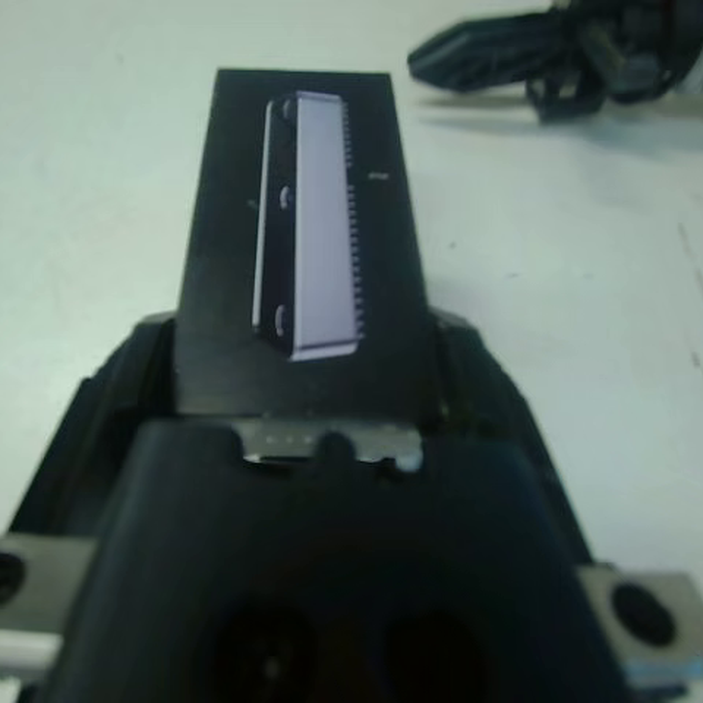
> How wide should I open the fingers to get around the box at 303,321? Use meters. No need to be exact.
roughly 0.05 meters
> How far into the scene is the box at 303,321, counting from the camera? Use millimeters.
It's about 94 millimeters away.
